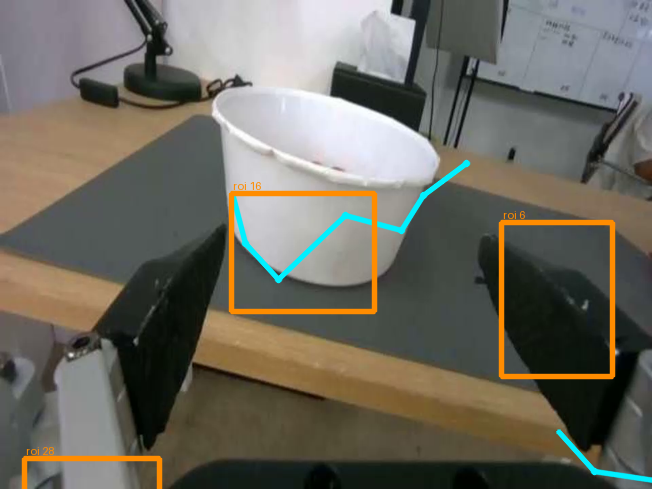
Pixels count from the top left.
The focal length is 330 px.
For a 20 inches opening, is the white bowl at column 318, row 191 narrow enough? Yes.
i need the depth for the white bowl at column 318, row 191 10.0 inches.
